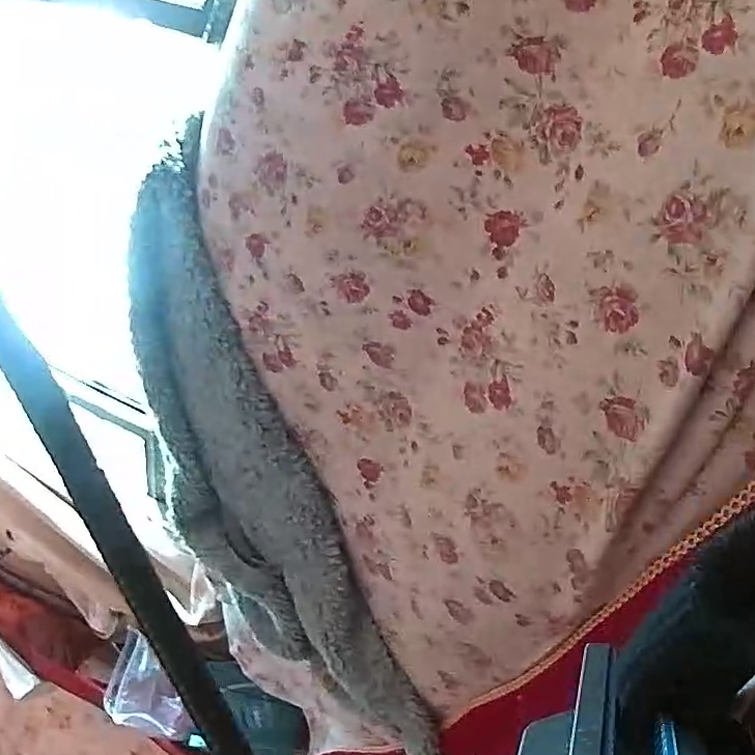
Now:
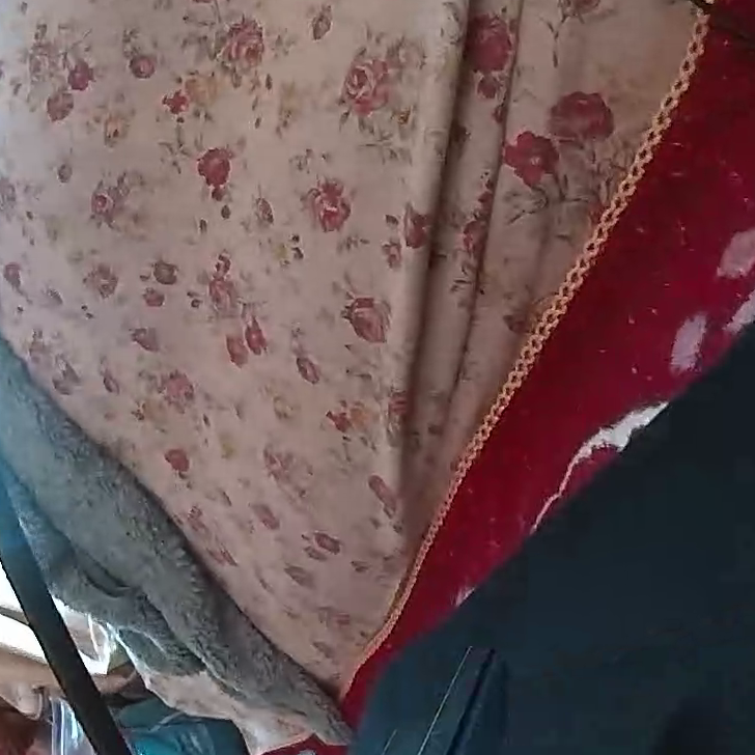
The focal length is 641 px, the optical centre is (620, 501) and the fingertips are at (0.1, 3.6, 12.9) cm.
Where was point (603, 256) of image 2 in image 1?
out of view
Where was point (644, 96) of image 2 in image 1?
out of view
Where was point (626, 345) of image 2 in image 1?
out of view
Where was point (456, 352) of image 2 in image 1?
[694, 469]
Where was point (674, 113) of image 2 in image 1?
out of view
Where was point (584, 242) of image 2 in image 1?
out of view
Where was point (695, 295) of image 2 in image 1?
out of view
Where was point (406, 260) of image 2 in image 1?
[681, 383]
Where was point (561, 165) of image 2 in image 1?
out of view
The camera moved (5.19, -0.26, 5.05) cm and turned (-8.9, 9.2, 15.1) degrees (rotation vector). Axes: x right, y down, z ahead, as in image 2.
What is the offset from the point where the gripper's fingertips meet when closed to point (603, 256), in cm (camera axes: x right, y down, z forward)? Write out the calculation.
Match in image 1: out of view, so can't triangulate
Depth ~ 25.2 cm
Right of the camera ~ -0.7 cm
Down from the camera ~ -10.2 cm
From the fingertips = (right, down, depth) - fingertips = (-0.7, -10.2, 25.2) - (0.1, 3.6, 12.9) = (-0.8, -13.8, 12.3) cm
Between the fingers? no
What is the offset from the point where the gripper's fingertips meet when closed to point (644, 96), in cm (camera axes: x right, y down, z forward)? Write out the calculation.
Match in image 1: out of view, so can't triangulate
Depth ~ 20.9 cm
Right of the camera ~ 0.9 cm
Down from the camera ~ -15.5 cm
From the fingertips = (right, down, depth) - fingertips = (0.9, -15.5, 20.9) - (0.1, 3.6, 12.9) = (0.8, -19.1, 8.0) cm
Between the fingers? no
